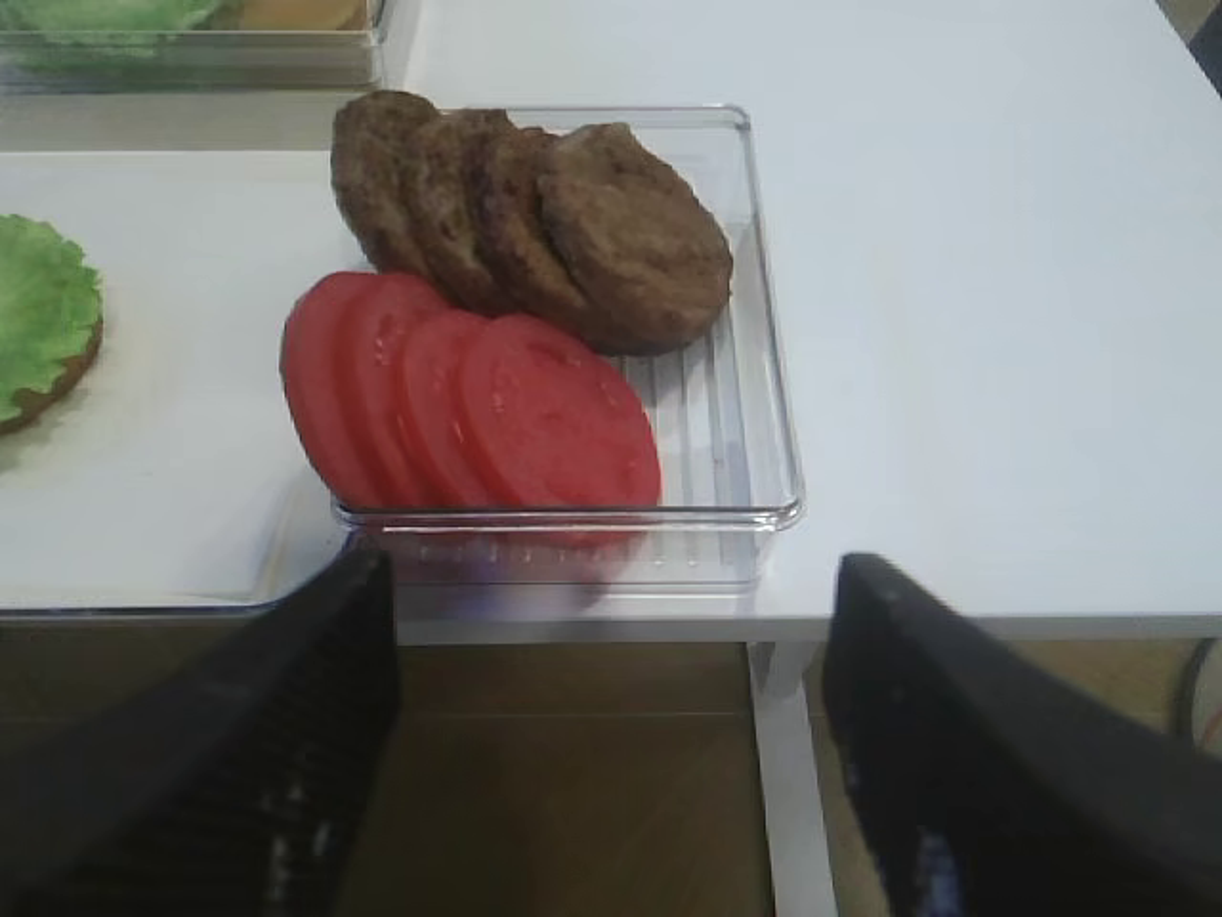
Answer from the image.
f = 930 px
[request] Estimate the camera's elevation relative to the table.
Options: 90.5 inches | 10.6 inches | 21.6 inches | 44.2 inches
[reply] 10.6 inches
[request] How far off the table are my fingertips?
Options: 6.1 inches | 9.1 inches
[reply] 6.1 inches
